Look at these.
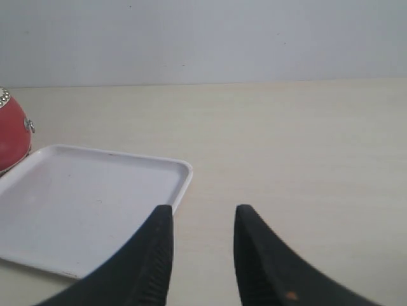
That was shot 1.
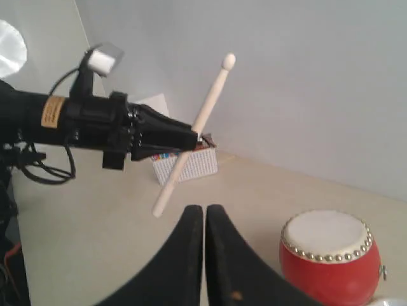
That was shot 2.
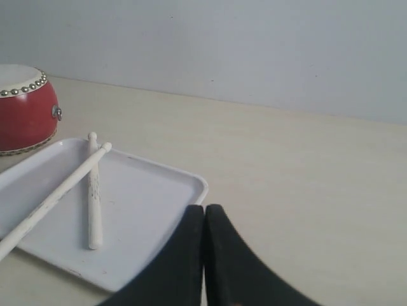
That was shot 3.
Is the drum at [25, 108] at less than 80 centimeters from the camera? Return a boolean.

True

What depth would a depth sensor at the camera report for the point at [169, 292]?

6.5 centimeters

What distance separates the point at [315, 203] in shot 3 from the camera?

41.8 centimeters

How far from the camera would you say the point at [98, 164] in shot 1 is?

46.0 centimeters

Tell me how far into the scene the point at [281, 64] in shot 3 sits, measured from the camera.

62.5 centimeters

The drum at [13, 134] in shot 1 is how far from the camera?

46.4 centimeters

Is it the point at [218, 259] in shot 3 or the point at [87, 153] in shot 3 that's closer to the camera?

The point at [218, 259] in shot 3

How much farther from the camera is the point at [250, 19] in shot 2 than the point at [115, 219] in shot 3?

49.0 centimeters

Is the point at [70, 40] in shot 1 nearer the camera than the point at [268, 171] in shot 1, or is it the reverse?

The point at [268, 171] in shot 1

